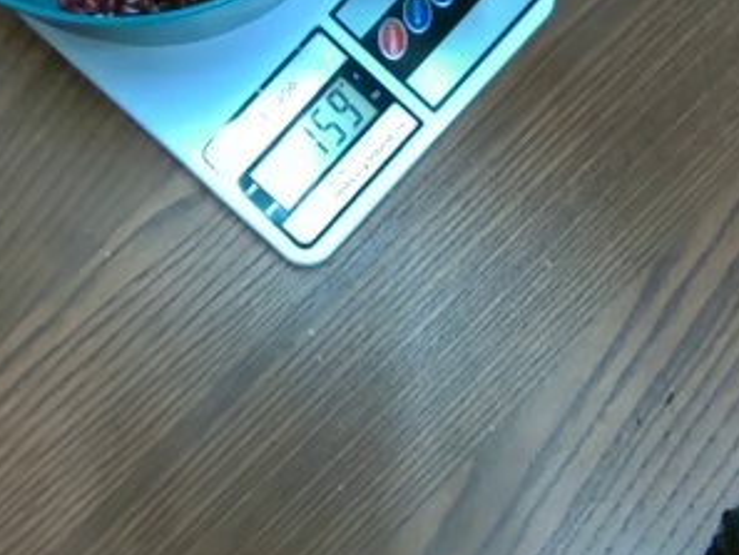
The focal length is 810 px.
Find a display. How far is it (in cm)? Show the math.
Pixel: (344, 113)
Edge pixels: (267, 193), (359, 92)
Size in the image = sqrt((359 - 267)**2 + (193 - 92)**2) = 137 px
Real size ~ 5.3 cm
Distance from the camera = focal length * real size / size in the image = 810 * 5.3 / 137 = 31.3 cm
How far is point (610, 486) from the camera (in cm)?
31.7
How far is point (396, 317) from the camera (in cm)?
32.3
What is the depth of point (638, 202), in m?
0.33
